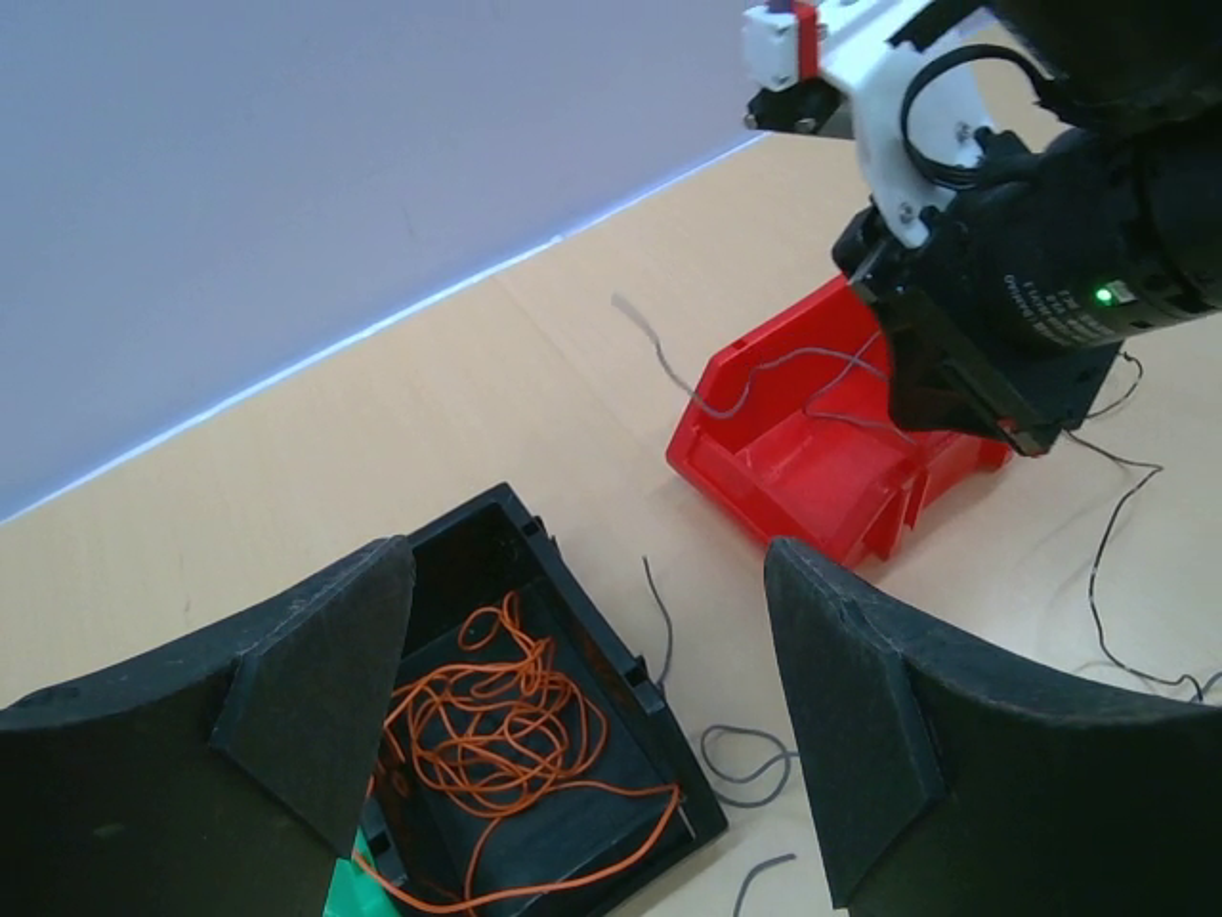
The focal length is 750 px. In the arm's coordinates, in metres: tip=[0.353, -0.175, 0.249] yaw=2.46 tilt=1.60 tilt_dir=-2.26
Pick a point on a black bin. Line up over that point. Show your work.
Black bin: at (577, 633)
Spot straight below the gripper: (685, 823)
Error right in the image: about -0.042 m
Error up in the image: about 0.079 m
Image right, in the arm's axes = (cos(yaw), sin(yaw)) = (cos(2.46), sin(2.46)) = (-0.777, 0.630)
Image up, in the arm's axes = (-sin(yaw), cos(yaw)) = (-0.630, -0.777)
Move = error right * image right + error up * image up = -0.042 * (-0.777, 0.630) + 0.079 * (-0.630, -0.777) = (-0.017, -0.088) m
Target = tip + move = (0.353, -0.175) + (-0.017, -0.088) = (0.336, -0.263) m
Length of the move = sqrt((-0.017)^2 + (-0.088)^2) = 0.090 m
Lined up already (within 0.02 m)? 0.090 >= 0.02, so no
